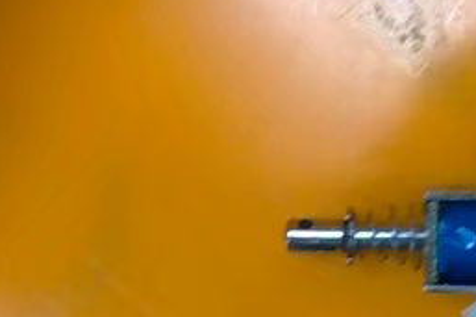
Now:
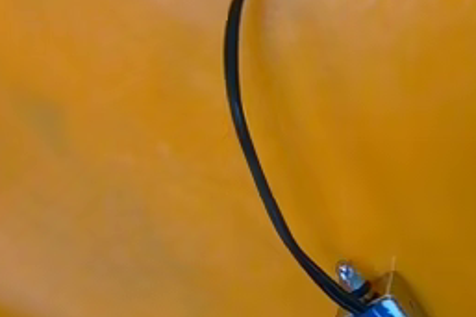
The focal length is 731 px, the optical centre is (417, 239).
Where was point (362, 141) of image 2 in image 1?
out of view
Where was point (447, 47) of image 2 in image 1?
out of view
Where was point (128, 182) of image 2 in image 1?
out of view
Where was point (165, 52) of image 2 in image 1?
out of view
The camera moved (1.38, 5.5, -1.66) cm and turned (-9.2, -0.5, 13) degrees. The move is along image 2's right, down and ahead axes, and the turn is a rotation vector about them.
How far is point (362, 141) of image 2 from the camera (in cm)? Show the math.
In image 1: out of view, so can't triangulate
Estimated depth ~ 15.5 cm
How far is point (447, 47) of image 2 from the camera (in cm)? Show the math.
In image 1: out of view, so can't triangulate
Estimated depth ~ 14.9 cm
